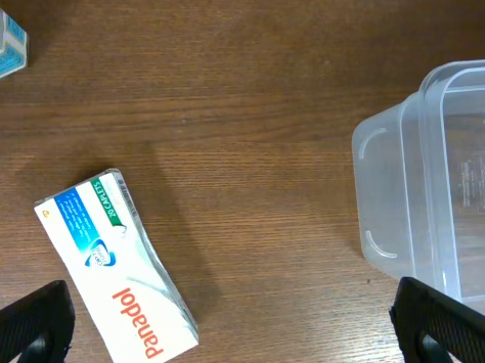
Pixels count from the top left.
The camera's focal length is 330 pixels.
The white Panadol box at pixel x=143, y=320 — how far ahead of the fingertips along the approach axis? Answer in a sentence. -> The white Panadol box at pixel x=143, y=320 is 69 mm ahead.
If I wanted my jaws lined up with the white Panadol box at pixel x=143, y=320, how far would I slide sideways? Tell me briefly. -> Maybe 54 mm to the left.
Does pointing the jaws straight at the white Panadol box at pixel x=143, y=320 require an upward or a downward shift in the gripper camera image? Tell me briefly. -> Down.
